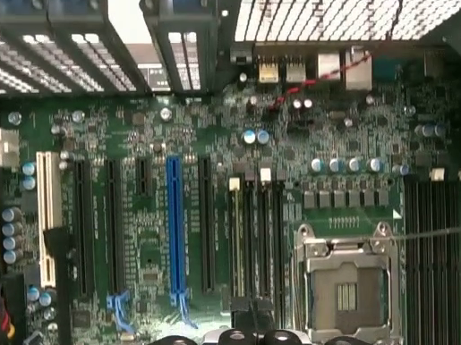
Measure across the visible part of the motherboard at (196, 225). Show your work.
Actual size ≈ 27.3 cm
Edge pixels: (4, 245), (405, 204)
Size in the image = √((405 - 4)² + (245 - 204)²) = 403 px
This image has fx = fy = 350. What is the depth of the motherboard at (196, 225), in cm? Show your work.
Depth = focal length × actual size / size in the image = 350 × 27.3 / 403 = 23.7 cm
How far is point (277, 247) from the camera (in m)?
0.241
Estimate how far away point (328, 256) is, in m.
0.240
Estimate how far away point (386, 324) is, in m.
0.244
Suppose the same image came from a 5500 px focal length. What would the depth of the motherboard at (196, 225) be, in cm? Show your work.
Depth = focal length × actual size / size in the image = 5500 × 27.3 / 403 = 372.6 cm
